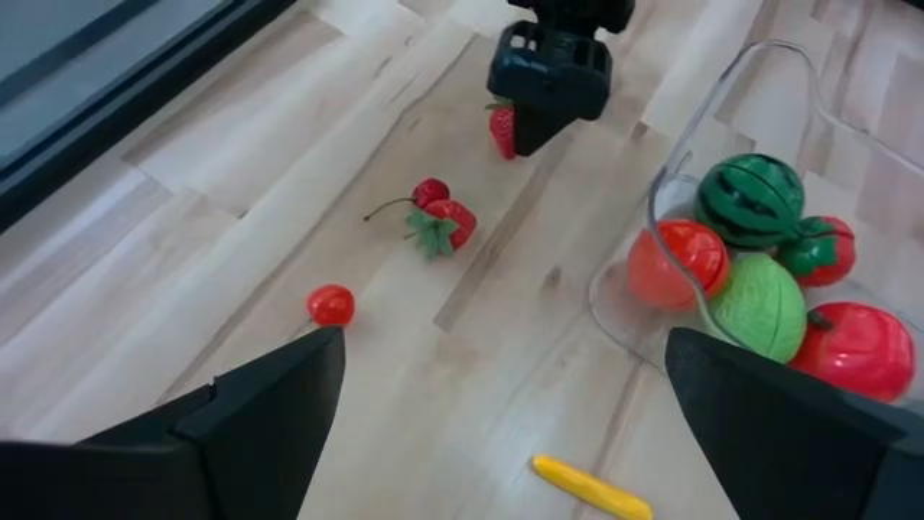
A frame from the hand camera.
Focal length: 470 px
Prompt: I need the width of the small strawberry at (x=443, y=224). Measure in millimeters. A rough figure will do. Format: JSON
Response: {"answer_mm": 33}

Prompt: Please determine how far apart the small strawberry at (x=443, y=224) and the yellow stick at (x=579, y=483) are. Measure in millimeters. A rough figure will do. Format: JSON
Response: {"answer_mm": 156}

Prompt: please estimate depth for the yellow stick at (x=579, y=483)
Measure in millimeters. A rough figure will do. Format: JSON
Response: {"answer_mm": 241}

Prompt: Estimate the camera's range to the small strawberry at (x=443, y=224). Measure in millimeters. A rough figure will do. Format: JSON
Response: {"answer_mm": 267}

